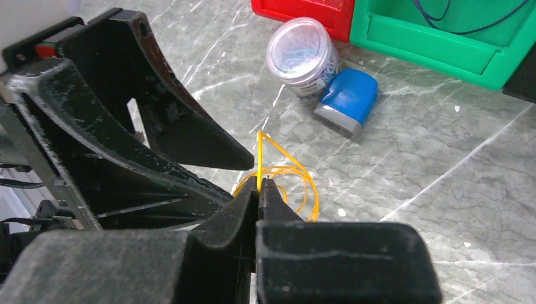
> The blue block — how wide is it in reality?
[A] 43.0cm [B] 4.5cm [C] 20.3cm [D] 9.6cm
[B]
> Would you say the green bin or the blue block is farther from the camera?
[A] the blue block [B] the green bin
[A]
